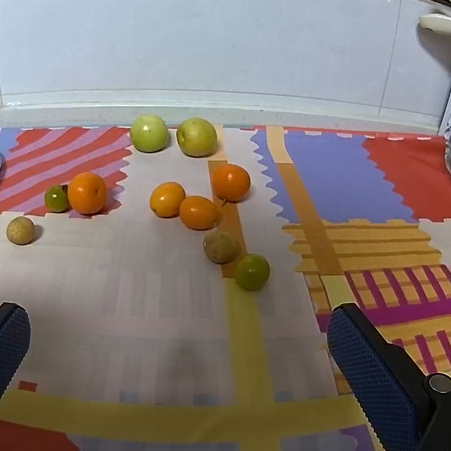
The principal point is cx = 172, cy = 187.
Q: Using a camera-centered coordinate system with x forward, y left, z up, where is the green apple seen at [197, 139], in inches?
A: [17.1, -0.9, 2.8]
